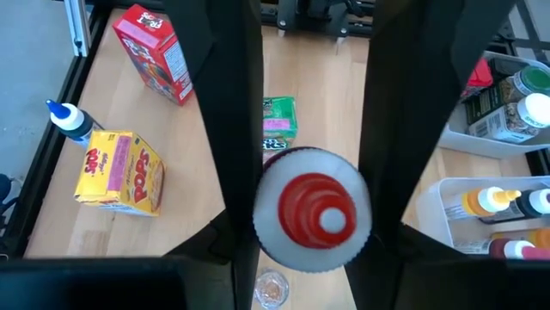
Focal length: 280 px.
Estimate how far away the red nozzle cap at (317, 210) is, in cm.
5.5
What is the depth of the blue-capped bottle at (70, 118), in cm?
32.0
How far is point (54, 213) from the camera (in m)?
0.358
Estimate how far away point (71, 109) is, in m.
0.307
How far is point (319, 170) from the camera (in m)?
0.061
